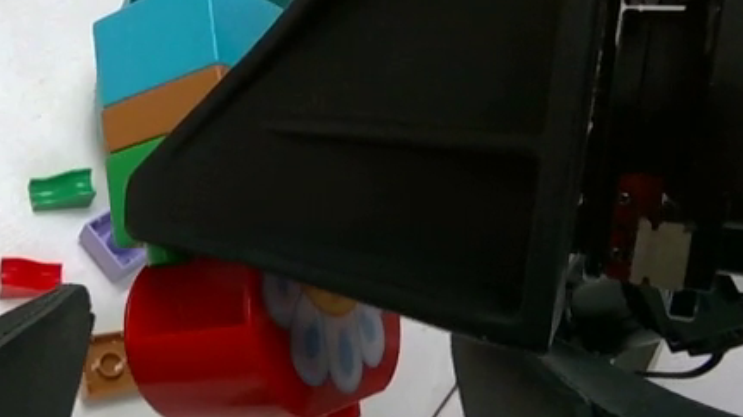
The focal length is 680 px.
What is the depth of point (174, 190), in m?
0.12
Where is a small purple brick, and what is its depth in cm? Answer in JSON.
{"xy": [114, 262], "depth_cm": 36.6}
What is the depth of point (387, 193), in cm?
9.9
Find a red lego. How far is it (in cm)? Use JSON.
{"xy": [237, 348], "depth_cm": 12.0}
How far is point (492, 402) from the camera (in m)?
0.12
